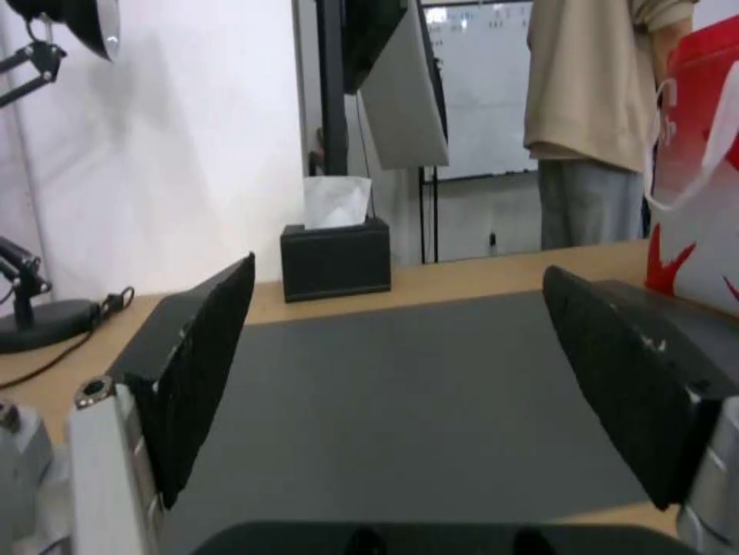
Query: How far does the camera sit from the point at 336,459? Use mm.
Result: roughly 330mm
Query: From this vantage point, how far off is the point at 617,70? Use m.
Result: roughly 0.998m
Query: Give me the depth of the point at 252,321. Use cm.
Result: roughly 62.2cm
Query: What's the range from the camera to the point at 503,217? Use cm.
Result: roughly 307.1cm
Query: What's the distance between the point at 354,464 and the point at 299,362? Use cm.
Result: roughly 18.7cm
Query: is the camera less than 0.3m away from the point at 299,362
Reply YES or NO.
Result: NO
